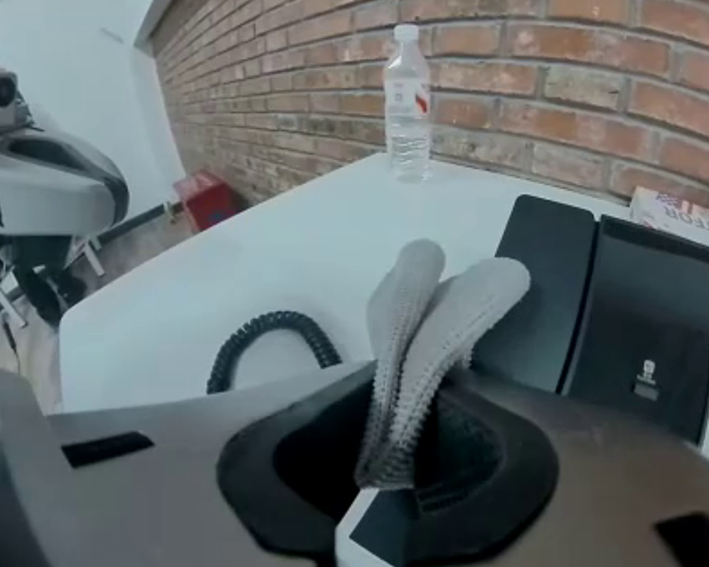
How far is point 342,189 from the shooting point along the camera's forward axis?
403mm

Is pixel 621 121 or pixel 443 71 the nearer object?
pixel 621 121

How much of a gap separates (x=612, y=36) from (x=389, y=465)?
48.0 cm

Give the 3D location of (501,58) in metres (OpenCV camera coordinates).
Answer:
(0.212, -0.328, 0.276)

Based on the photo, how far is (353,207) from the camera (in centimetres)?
35.6

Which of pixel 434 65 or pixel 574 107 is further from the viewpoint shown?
pixel 434 65

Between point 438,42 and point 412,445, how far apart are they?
51.7 cm

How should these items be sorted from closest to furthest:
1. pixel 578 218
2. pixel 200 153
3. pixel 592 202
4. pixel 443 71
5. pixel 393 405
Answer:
pixel 393 405
pixel 578 218
pixel 592 202
pixel 443 71
pixel 200 153

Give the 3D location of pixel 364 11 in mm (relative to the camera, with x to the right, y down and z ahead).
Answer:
(0, -515, 363)

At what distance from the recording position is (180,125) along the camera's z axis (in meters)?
1.580

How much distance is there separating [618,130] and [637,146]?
0.037 meters

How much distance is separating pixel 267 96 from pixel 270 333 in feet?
2.732

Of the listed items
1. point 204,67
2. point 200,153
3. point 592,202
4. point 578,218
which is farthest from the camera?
point 200,153

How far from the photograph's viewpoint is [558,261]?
111 mm

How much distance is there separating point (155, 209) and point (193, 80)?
5.164 feet

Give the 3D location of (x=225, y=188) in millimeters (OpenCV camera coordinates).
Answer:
(-607, -417, 1164)

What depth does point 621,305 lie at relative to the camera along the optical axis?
0.293 feet

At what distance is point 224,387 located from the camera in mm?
178

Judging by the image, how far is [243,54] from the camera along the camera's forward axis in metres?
0.689

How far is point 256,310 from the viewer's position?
23.9 cm

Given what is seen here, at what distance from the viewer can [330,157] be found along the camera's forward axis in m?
0.679

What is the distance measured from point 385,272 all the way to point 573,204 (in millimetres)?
299

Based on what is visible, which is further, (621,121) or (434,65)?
(434,65)
